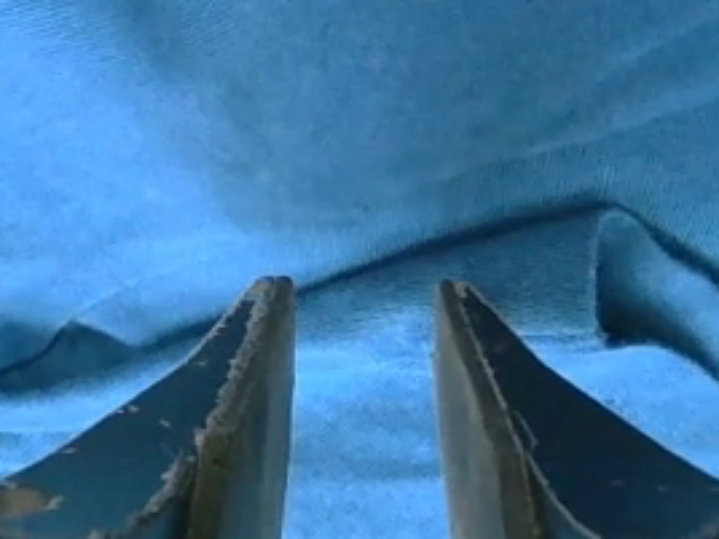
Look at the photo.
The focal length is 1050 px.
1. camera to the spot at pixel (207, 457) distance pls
Approx. 0.09 m
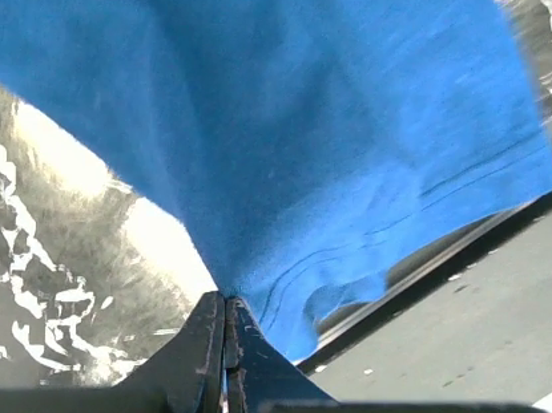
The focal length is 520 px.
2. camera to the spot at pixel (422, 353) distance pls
Approx. 0.29 m
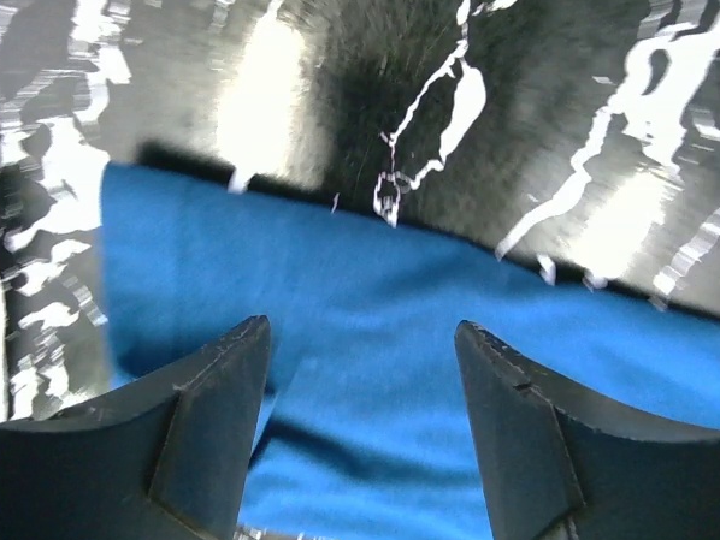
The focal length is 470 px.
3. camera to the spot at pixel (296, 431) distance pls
Approx. 0.20 m
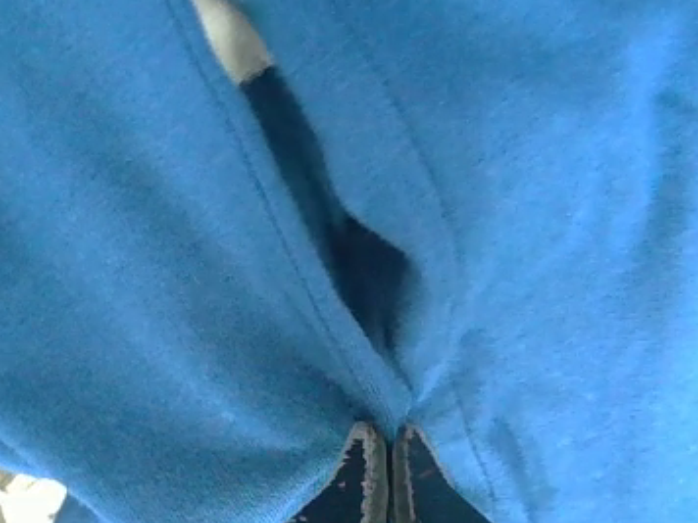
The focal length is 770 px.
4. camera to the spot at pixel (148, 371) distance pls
Approx. 0.13 m
